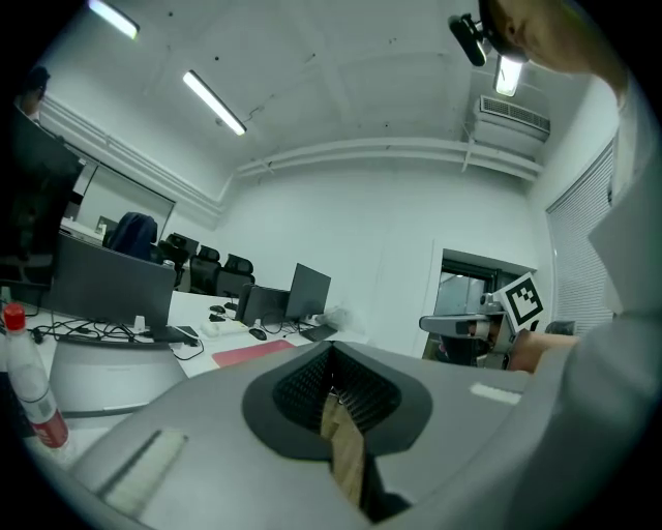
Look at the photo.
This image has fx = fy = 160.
What distance is pixel (186, 234) from the camera at?
Around 2.49 meters.
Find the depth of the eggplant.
I can't tell, because I don't see any eggplant.
What's the depth of pixel (360, 175) in this frame?
Around 2.03 meters.
